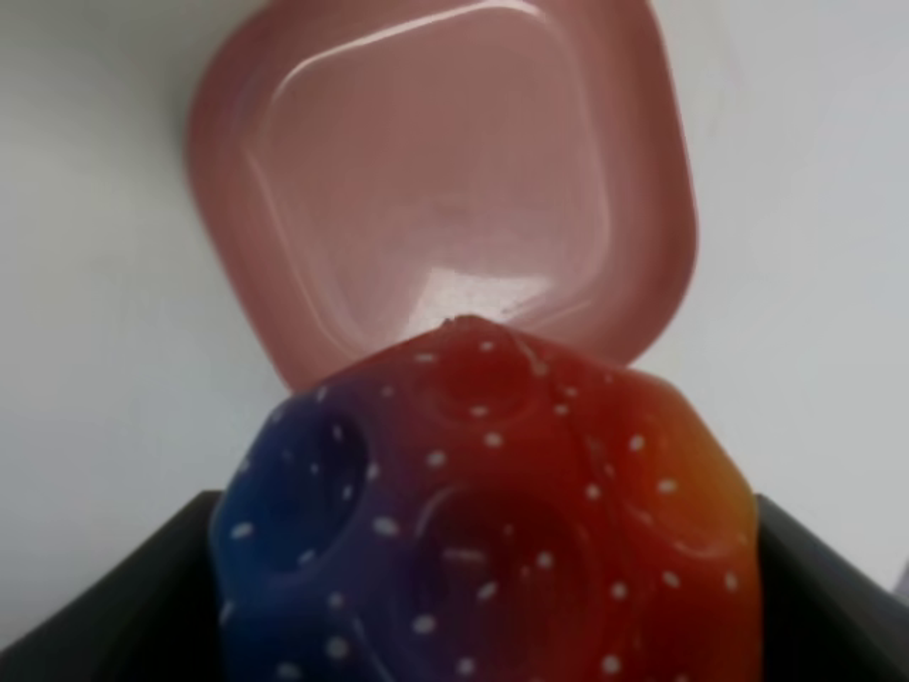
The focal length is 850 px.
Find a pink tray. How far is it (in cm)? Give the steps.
Location: (442, 186)
Edge pixels: (196, 202), (686, 164)
Apparent span = sqrt((686 - 196)**2 + (202 - 164)**2) = 491 px
Actual span ~ 14.5 cm
Depth = focal length * actual span / apparent span = 850 * 14.5 / 491 = 25.1 cm
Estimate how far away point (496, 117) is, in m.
0.250
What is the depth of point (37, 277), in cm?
23.8
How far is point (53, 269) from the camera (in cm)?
23.8
